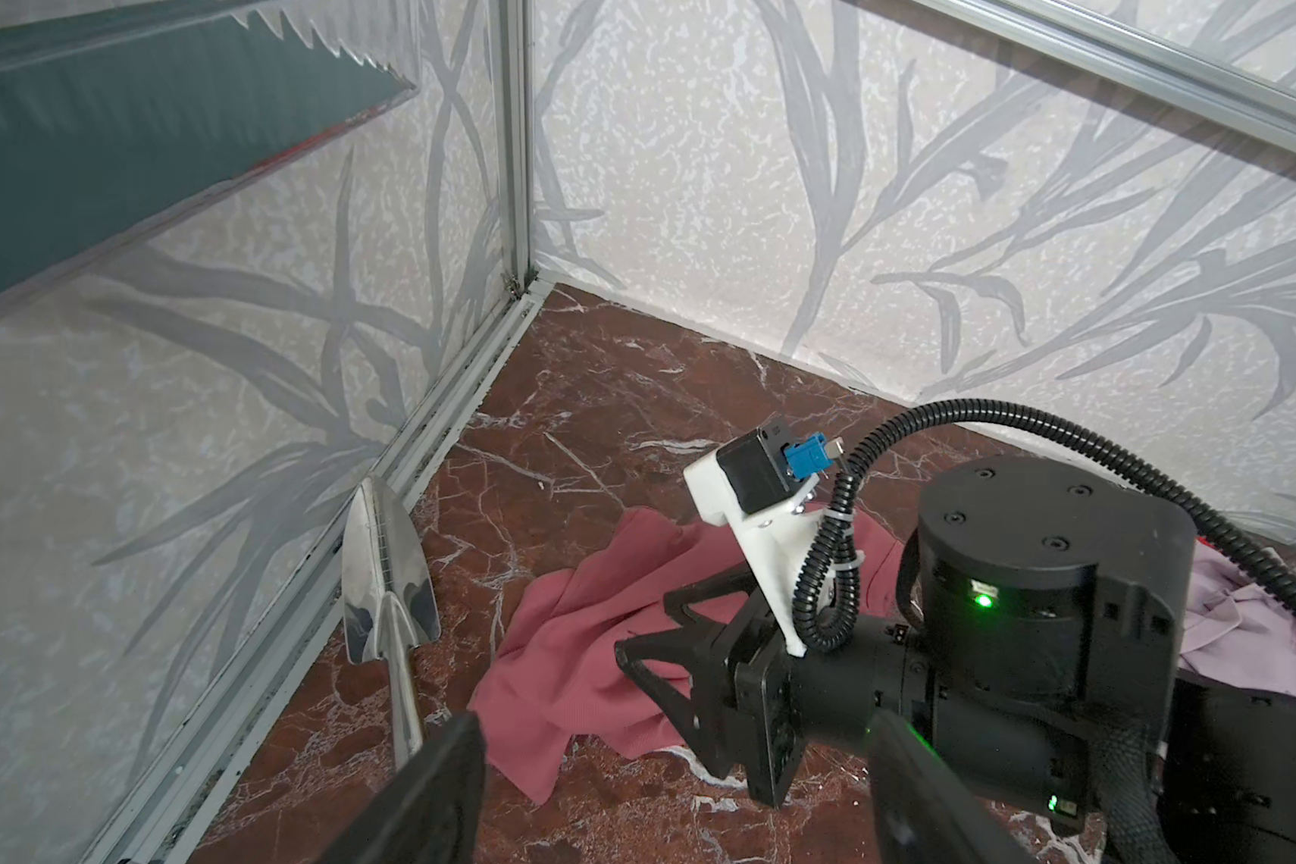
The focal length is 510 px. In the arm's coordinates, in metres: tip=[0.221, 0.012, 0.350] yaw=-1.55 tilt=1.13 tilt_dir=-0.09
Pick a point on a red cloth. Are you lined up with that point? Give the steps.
Red cloth: at (555, 690)
Where the gripper would land, going straight down: (563, 842)
Offset right in the image ≈ -0.018 m
Offset up in the image ≈ 0.082 m
Image right, in the arm's axes = (cos(yaw), sin(yaw)) = (cos(-1.55), sin(-1.55)) = (0.021, -1.000)
Image up, in the arm's axes = (-sin(yaw), cos(yaw)) = (1.000, 0.021)
Move = offset right · image right + offset up · image up = -0.018 · (0.021, -1.000) + 0.082 · (1.000, 0.021) = (0.082, 0.020) m
Target = tip + move = (0.221, 0.012) + (0.082, 0.020) = (0.303, 0.032) m
Distance to move = √(0.082² + 0.020²) = 0.084 m
Lined up (within 0.02 m)? 0.084 ≥ 0.02, so no
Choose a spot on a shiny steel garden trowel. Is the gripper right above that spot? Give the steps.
Shiny steel garden trowel: at (389, 598)
Where the gripper would land, going straight down: (563, 842)
Offset right in the image ≈ -0.159 m
Offset up in the image ≈ 0.149 m
Image right, in the arm's axes = (cos(yaw), sin(yaw)) = (cos(-1.55), sin(-1.55)) = (0.021, -1.000)
Image up, in the arm's axes = (-sin(yaw), cos(yaw)) = (1.000, 0.021)
Move = offset right · image right + offset up · image up = -0.159 · (0.021, -1.000) + 0.149 · (1.000, 0.021) = (0.146, 0.162) m
Target = tip + move = (0.221, 0.012) + (0.146, 0.162) = (0.367, 0.174) m
Distance to move = √(0.146² + 0.162²) = 0.218 m
Lined up (within 0.02 m)? 0.218 ≥ 0.02, so no
